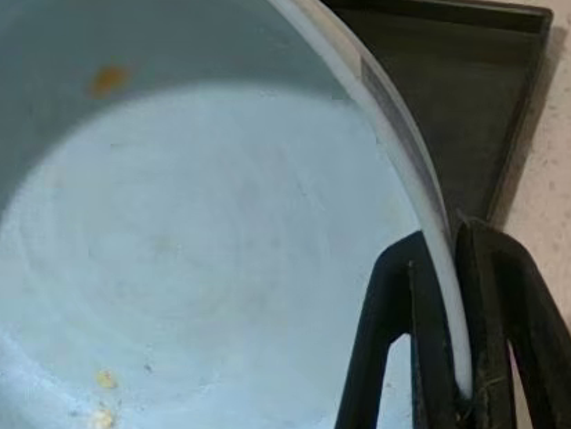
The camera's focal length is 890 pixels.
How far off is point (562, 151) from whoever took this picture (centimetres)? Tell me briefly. The image puts point (562, 151) at a depth of 41.0cm.
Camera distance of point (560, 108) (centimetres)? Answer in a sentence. Relative to the camera, point (560, 108) sits at a depth of 42.1cm.
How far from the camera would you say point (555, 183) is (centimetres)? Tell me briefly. Point (555, 183) lies at roughly 40.2cm from the camera.
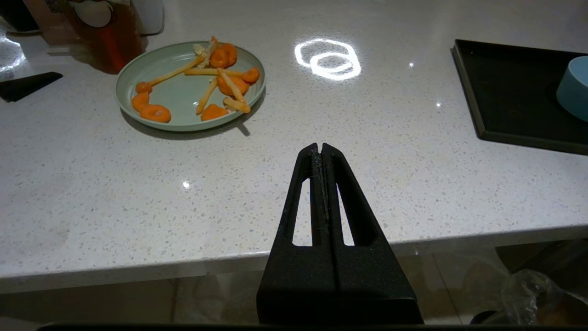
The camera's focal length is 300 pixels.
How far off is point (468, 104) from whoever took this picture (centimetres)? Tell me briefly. The image puts point (468, 104) at a depth of 43.3cm.
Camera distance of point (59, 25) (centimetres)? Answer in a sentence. Relative to the camera, point (59, 25) sits at a depth of 46.0cm.
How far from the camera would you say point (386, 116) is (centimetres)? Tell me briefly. Point (386, 116) lies at roughly 41.0cm from the camera.
